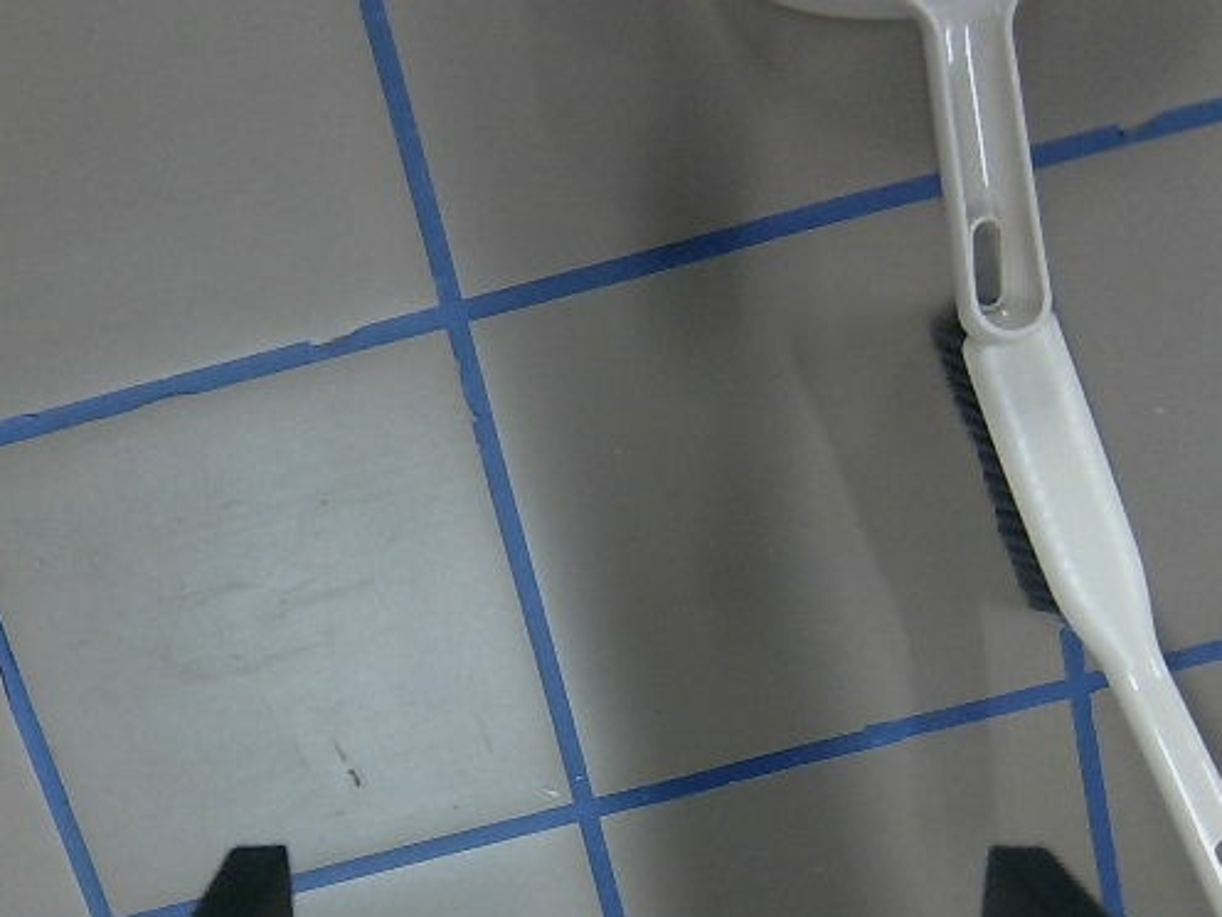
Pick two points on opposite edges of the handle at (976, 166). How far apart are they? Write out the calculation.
Real size ~ 3.1 cm
Edge pixels: (941, 171), (1029, 161)
Size in pixels = sqrt((1029 - 941)**2 + (171 - 161)**2) = 89 px
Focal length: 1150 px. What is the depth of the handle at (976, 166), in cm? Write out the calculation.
Depth = focal length * real size / size in pixels = 1150 * 3.1 / 89 = 40.1 cm
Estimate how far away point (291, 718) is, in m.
0.534
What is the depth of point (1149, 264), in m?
0.501
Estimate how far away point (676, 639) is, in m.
0.531
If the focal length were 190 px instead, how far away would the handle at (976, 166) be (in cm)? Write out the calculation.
Depth = focal length * real size / size in pixels = 190 * 3.1 / 89 = 6.6 cm
